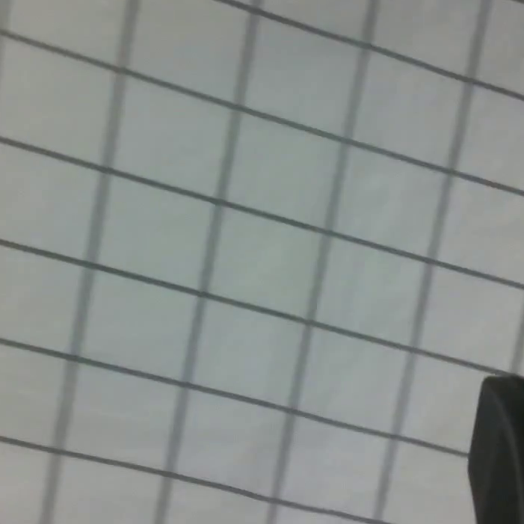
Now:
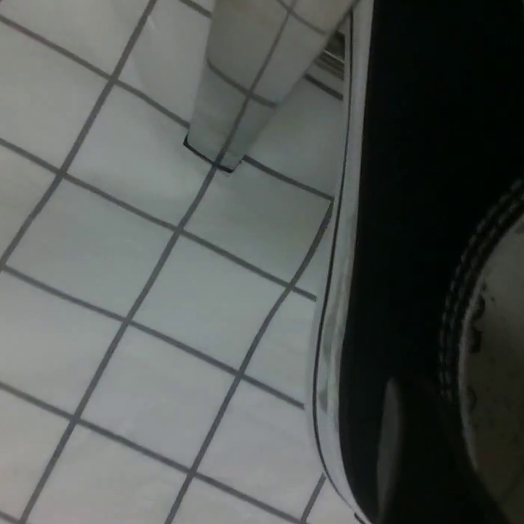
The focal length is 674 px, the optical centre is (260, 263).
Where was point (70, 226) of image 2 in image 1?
out of view
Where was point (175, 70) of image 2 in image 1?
out of view
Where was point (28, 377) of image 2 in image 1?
out of view
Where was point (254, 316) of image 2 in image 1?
out of view
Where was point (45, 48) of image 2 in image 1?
out of view
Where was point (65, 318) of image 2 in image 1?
out of view
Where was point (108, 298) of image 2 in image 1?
out of view
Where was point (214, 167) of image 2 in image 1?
out of view
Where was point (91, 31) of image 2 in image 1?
out of view
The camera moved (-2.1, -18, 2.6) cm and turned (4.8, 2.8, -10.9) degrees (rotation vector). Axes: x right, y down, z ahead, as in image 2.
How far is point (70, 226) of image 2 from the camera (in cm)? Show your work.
Same point in image 1: out of view, so can't triangulate
Depth ≈ 24.4 cm
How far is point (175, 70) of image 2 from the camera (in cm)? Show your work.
Same point in image 1: out of view, so can't triangulate
Depth ≈ 25.4 cm
